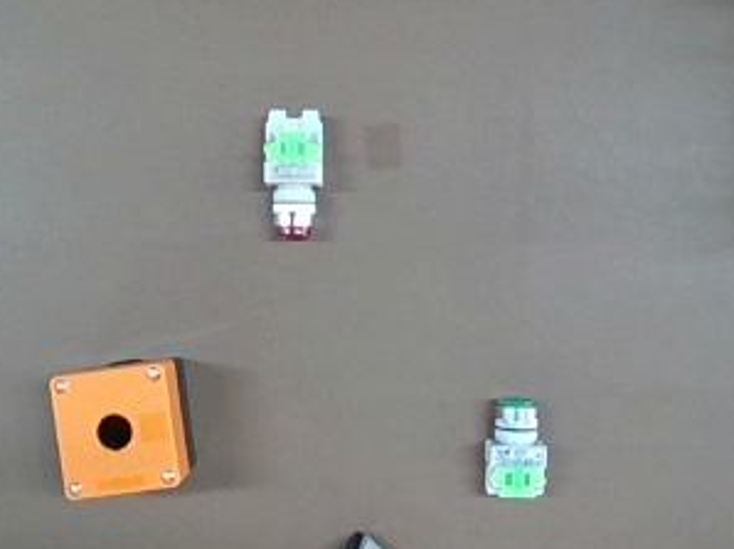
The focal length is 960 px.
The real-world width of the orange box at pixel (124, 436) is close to 7.9cm.
